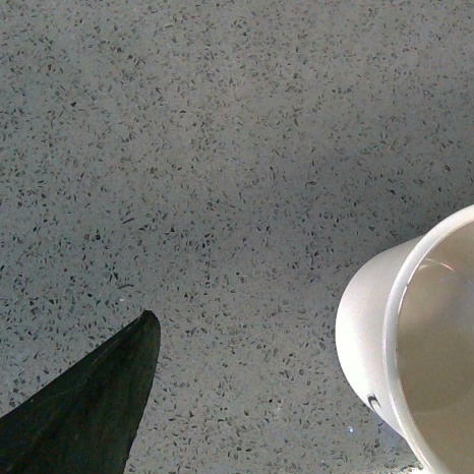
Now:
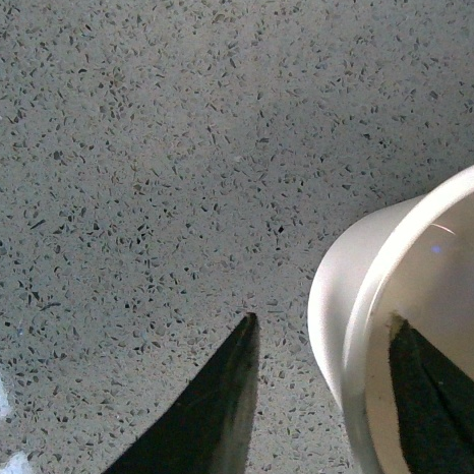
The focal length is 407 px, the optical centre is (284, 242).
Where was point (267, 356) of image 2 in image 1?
[291, 354]
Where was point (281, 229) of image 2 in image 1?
[316, 253]
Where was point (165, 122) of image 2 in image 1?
[238, 158]
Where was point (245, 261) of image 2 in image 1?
[285, 275]
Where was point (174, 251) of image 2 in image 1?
[230, 258]
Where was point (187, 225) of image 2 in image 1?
[243, 239]
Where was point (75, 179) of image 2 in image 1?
[163, 190]
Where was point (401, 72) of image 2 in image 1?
[423, 147]
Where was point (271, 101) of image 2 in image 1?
[321, 154]
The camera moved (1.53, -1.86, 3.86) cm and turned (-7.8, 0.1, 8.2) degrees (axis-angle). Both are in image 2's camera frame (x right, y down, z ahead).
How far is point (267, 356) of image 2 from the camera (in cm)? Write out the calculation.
Same point in image 1: (291, 354)
Lens distortion: small
Without the rotation = (291, 354) rotated by (7.8, -0.1, -8.2) degrees = (302, 294)
Disparity in y = 294 − 356 = -62 px
Pixels from centre = 294 − 242 = 52 px
Depth = (focal length × move down − pixels from centre × move ahead) ÷ disparity = (407 × (-1.86) − 52 × 3.86) ÷ (-62) = (-757.02 − 200.72) ÷ (-62) = -957.74 ÷ (-62) = 15.4 cm
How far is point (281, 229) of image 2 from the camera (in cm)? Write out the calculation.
Same point in image 1: (316, 253)
Lens distortion: small
Without the rotation = (316, 253) rotated by (7.8, -0.1, -8.2) degrees = (313, 193)
Disparity in y = 193 − 229 = -36 px
Pixels from centre = 193 − 242 = -49 px
Depth = (focal length × move down − pixels from centre × move ahead) ÷ disparity = (407 × (-1.86) − (-49) × 3.86) ÷ (-36) = (-757.02 − (-189.14)) ÷ (-36) = -567.88 ÷ (-36) = 15.8 cm
